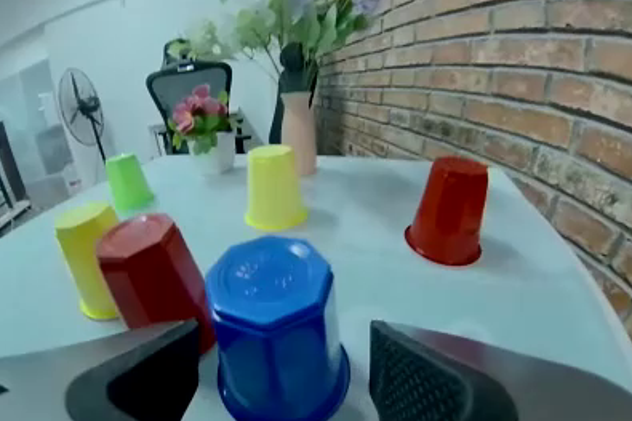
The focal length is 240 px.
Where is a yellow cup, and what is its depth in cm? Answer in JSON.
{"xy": [272, 197], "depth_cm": 24.4}
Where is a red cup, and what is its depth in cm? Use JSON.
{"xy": [444, 231], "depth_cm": 17.3}
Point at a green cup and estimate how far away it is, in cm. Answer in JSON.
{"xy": [130, 191], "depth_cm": 33.2}
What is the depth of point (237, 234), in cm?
25.2
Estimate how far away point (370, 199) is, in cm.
29.6
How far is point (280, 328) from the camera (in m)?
0.061
